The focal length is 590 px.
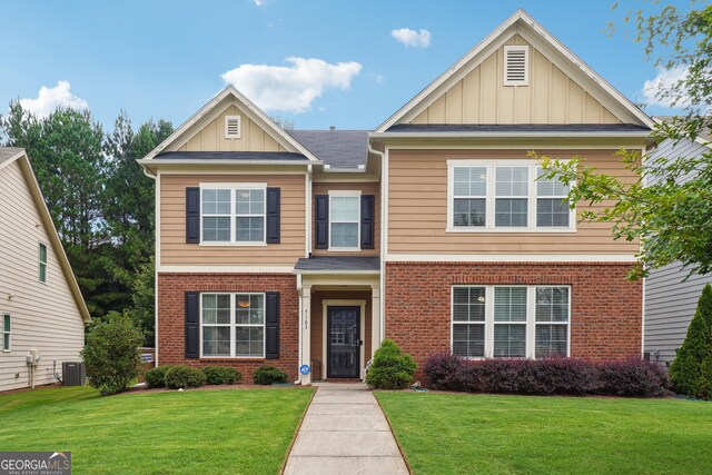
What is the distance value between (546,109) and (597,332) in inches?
205

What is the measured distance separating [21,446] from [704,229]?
8.27 m

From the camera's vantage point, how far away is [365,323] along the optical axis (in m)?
16.2

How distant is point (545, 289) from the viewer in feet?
44.3

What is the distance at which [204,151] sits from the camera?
15469 millimetres

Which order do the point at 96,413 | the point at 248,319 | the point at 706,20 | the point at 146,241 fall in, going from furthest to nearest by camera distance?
the point at 146,241 → the point at 248,319 → the point at 96,413 → the point at 706,20

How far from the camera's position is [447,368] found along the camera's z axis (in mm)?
12828

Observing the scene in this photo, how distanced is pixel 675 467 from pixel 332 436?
412 centimetres

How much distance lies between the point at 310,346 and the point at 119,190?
22610 millimetres

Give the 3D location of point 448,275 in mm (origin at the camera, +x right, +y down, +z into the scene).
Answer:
(2106, 858, 13461)

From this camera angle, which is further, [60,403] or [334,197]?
[334,197]

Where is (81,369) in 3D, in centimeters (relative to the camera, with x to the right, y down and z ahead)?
(-921, 445, 1994)

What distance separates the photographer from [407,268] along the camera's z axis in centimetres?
1350

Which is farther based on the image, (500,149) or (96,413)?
(500,149)

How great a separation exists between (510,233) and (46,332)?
51.9 ft

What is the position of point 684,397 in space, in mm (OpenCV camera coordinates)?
(6960, 3392, 12570)

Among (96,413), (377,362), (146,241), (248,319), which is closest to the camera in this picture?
(96,413)

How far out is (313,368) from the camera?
1584 cm

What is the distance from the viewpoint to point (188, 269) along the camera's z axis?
15258mm

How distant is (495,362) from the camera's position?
1266 centimetres

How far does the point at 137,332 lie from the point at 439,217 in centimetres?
766

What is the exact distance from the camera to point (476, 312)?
13508 millimetres

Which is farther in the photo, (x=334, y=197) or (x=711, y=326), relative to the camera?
(x=334, y=197)
